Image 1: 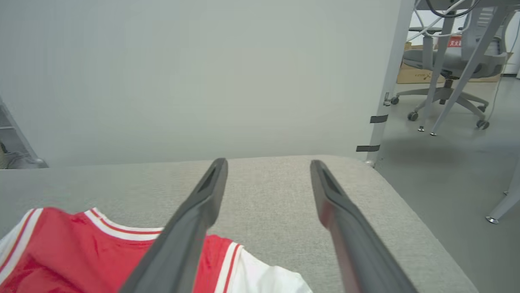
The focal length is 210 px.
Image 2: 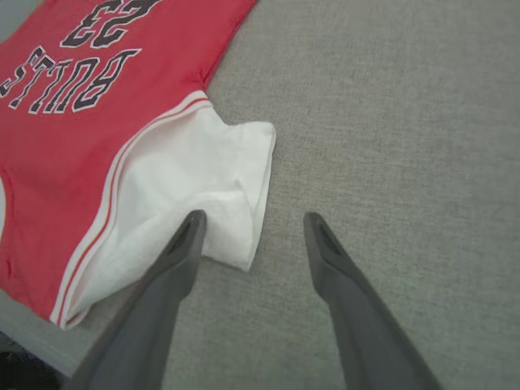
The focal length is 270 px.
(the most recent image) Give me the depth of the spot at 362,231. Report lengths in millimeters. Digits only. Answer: 124
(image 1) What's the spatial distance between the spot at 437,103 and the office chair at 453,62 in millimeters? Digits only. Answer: 584
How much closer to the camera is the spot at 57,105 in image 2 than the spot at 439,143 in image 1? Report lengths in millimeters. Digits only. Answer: 1061
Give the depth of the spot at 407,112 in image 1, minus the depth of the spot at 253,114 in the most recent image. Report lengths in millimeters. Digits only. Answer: 1558
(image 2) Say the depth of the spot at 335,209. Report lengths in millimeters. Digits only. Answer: 129
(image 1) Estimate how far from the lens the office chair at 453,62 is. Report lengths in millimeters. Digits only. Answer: 1245
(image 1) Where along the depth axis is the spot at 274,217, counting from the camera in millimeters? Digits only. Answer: 308
